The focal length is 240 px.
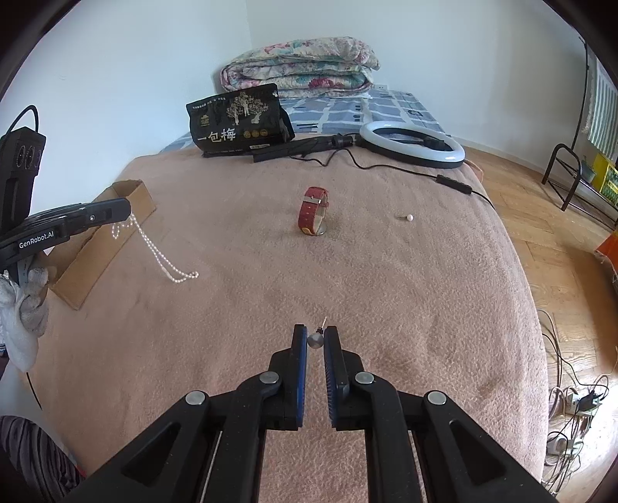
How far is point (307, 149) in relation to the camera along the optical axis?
0.436 m

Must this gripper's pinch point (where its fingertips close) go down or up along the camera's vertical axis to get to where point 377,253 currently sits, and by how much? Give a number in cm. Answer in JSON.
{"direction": "up", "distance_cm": 5.3}

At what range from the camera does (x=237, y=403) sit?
0.213ft

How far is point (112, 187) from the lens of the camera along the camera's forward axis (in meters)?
0.377

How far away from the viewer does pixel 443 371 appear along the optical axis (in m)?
0.173

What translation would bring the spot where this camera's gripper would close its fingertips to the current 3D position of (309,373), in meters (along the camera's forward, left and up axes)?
(0.058, 0.002, -0.052)

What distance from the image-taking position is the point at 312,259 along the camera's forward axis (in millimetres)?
263

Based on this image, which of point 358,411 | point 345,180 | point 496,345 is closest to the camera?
point 358,411

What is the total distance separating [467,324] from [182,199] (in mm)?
474

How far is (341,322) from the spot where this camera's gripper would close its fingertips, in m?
0.090

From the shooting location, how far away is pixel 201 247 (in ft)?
0.962

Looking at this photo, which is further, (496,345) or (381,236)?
(381,236)

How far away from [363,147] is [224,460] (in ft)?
1.729

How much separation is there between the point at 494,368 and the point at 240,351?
0.811 feet

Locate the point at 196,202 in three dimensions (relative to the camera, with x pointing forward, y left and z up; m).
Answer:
(0.367, 0.197, 0.114)

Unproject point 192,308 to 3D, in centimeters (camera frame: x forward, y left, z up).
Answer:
(23.4, 12.9, -4.3)

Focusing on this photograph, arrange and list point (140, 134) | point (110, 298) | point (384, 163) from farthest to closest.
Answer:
point (140, 134) → point (384, 163) → point (110, 298)

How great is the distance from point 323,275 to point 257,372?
118mm

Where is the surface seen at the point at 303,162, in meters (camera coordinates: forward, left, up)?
(0.420, 0.013, 0.201)

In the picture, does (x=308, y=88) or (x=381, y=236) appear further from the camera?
(x=308, y=88)

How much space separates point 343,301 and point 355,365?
139 mm

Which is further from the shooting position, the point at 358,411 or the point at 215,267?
the point at 215,267

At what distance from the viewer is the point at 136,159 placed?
1.877 feet

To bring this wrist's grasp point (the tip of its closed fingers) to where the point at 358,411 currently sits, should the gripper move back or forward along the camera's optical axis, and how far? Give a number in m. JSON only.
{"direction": "back", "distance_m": 0.061}

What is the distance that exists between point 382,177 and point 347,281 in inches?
8.87

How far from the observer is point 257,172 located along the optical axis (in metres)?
0.411

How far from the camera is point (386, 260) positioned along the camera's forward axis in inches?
9.99
